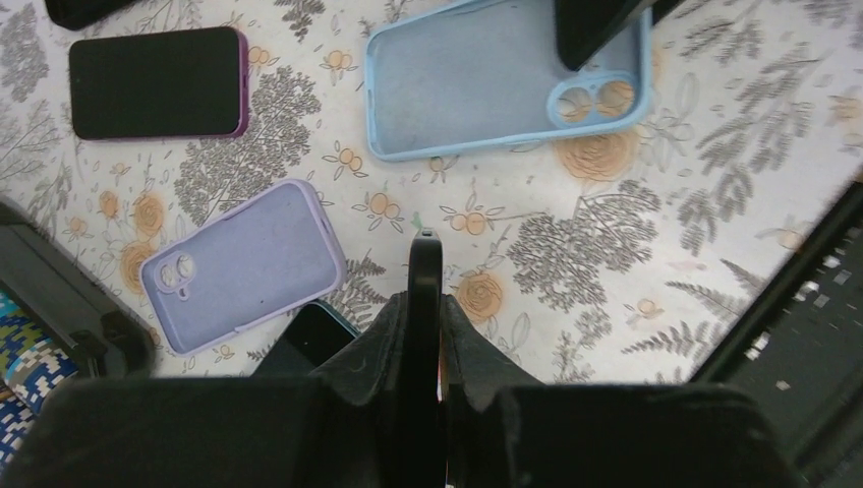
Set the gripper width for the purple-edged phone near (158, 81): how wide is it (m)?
0.071 m
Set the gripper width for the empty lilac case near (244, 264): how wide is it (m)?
0.077 m
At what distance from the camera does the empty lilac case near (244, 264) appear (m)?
0.293 m
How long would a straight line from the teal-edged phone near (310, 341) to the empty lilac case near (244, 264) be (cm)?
7.0 cm
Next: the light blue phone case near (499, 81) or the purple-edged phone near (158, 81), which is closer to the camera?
the light blue phone case
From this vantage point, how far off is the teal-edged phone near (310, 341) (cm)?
28.0 cm
